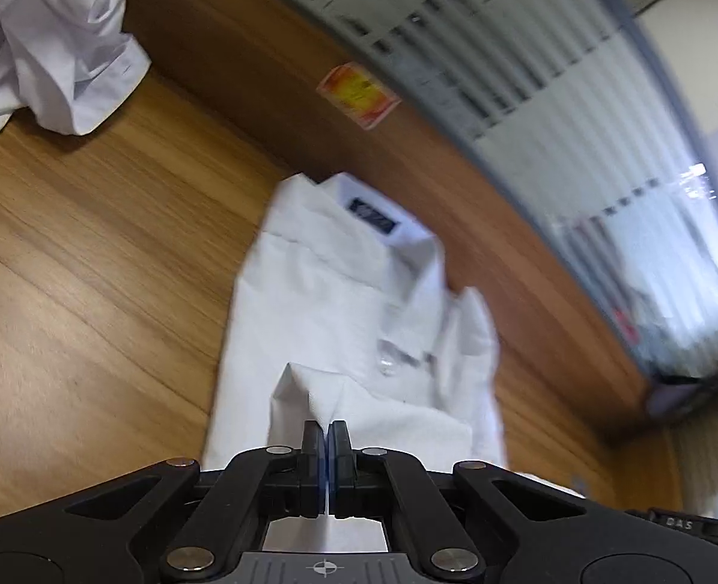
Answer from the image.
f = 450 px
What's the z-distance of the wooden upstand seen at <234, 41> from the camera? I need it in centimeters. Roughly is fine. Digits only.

36

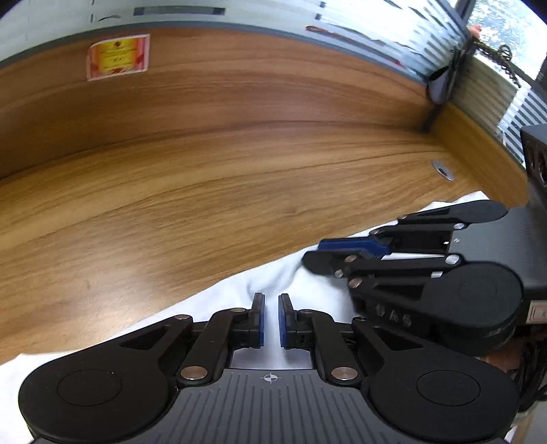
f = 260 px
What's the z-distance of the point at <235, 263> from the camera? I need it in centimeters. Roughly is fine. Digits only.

20

